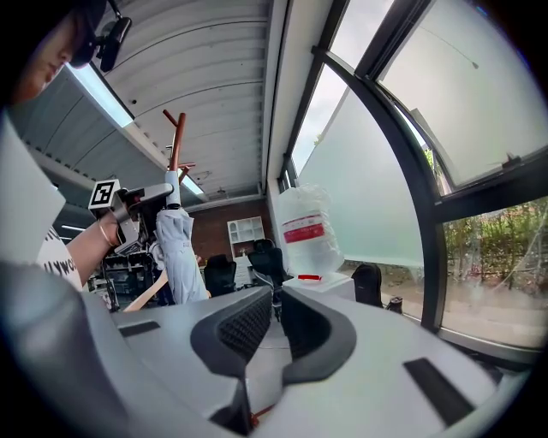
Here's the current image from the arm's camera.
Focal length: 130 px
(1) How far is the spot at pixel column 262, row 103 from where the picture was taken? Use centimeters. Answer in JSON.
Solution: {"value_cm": 135.2}
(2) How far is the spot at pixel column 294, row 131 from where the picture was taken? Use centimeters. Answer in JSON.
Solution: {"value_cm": 166.5}
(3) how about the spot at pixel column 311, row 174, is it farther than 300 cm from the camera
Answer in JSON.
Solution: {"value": false}
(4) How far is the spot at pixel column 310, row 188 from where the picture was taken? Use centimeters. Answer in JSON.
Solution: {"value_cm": 60.4}
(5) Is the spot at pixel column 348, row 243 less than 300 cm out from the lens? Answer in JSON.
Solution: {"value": true}
